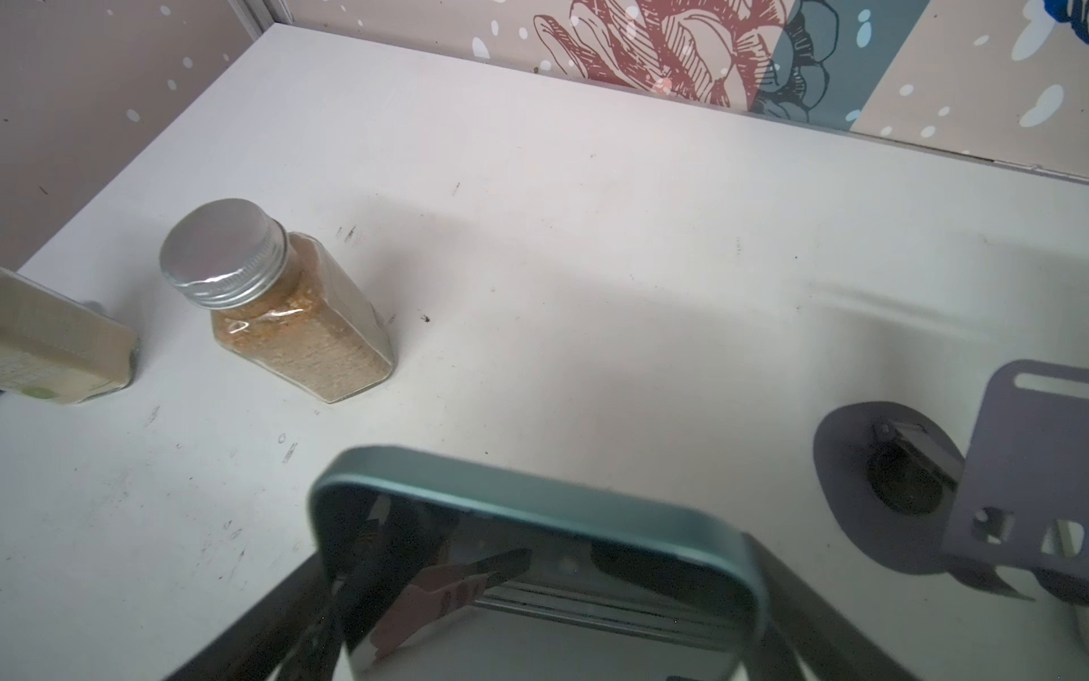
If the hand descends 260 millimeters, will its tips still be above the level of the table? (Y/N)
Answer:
N
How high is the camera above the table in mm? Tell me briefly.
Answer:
The camera is at 230 millimeters.
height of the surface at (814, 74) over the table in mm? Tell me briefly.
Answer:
Its height is 16 millimeters.
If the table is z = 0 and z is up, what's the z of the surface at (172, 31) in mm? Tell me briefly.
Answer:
Its height is 18 millimeters.
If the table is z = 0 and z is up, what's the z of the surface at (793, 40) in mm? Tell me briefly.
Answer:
It's 36 millimeters up.
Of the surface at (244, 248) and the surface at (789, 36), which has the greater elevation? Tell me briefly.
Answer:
It's the surface at (244, 248).
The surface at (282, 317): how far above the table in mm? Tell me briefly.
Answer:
Its height is 87 millimeters.
